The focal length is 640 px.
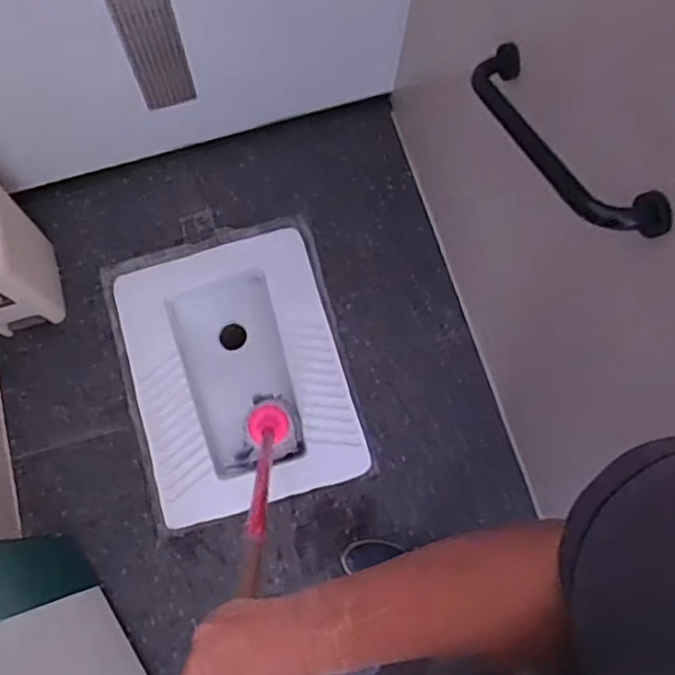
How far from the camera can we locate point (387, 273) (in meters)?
1.394

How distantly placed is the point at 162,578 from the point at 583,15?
3.830 feet

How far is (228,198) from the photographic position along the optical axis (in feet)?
4.732

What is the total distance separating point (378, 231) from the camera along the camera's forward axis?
1420 mm

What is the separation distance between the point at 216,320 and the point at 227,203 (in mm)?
272

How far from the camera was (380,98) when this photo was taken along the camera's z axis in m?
1.454

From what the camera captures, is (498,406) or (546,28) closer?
(546,28)

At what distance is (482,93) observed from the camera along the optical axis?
0.878 meters

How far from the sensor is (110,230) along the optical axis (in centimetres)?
140.4

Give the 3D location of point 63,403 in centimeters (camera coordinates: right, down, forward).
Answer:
(-58.1, 14.0, 131.1)

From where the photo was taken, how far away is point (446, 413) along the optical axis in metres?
1.317

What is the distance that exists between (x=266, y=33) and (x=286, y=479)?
1.014m

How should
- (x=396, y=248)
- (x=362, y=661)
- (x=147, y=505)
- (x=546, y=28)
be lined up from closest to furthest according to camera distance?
(x=362, y=661)
(x=546, y=28)
(x=147, y=505)
(x=396, y=248)

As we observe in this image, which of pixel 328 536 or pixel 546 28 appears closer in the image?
pixel 546 28

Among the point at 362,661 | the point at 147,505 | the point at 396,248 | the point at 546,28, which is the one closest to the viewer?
the point at 362,661

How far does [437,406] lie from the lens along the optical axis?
1.320 metres

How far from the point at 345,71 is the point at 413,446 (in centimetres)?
83.2

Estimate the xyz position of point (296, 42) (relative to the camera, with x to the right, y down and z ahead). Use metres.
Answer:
(-0.095, -0.670, 1.452)

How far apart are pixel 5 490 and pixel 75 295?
429 mm

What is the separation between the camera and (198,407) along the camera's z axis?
1.337 metres

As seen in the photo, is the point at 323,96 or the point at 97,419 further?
the point at 323,96

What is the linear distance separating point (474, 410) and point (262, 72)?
0.919m

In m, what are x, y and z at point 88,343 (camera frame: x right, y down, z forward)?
(-0.539, 0.014, 1.346)
